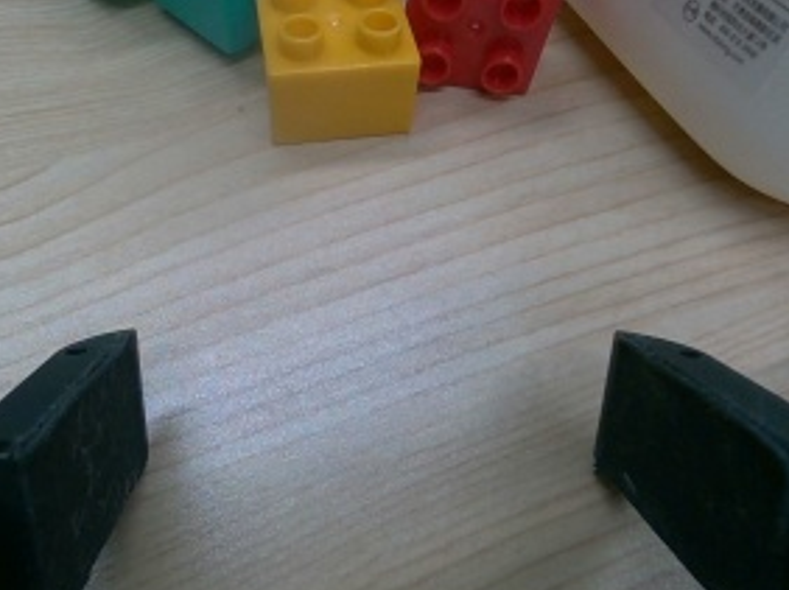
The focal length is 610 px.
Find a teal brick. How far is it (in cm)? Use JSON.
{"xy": [233, 37], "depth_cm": 14.5}
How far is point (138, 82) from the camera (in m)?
0.147
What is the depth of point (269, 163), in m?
0.135
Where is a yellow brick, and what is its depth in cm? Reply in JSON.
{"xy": [337, 40], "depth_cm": 12.5}
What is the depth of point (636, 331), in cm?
11.5
